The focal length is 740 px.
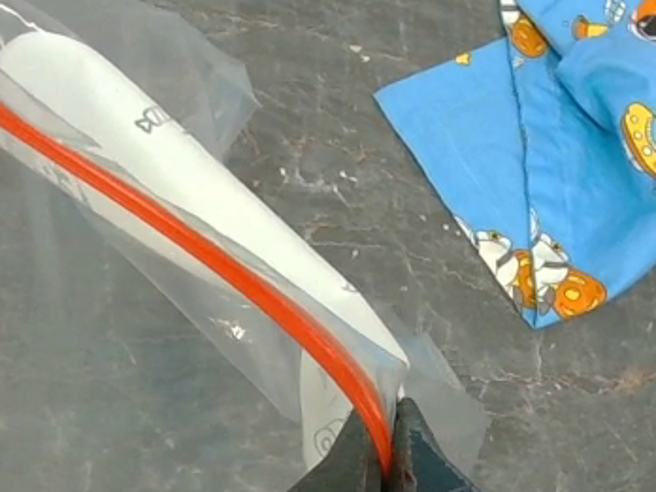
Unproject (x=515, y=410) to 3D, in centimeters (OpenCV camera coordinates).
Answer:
(9.5, 8.3, 35.9)

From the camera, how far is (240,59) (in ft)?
1.271

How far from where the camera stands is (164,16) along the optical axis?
383mm

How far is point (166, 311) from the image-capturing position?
326 millimetres

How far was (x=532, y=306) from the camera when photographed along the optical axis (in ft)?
1.256

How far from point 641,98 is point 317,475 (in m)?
0.376

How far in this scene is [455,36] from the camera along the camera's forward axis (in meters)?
0.441

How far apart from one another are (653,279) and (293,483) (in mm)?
248

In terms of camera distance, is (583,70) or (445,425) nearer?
(445,425)

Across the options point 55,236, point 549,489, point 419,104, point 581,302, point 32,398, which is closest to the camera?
point 32,398

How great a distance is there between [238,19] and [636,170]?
229mm

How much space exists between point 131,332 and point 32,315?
0.039 m

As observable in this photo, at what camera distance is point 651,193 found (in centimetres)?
39.5

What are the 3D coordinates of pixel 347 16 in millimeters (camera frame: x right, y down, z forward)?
(12, -126, 421)

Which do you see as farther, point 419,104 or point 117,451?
point 419,104

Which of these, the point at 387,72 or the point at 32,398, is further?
the point at 387,72

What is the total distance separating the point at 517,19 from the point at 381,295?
210mm

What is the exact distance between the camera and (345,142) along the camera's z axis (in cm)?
38.9

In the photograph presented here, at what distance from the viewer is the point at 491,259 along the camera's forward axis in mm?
387

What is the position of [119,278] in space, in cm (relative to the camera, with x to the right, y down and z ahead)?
(-8.9, 1.4, 32.5)

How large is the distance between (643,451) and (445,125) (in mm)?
208

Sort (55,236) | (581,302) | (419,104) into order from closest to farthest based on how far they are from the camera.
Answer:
(55,236) → (581,302) → (419,104)

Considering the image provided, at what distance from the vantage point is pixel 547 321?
14.83 inches
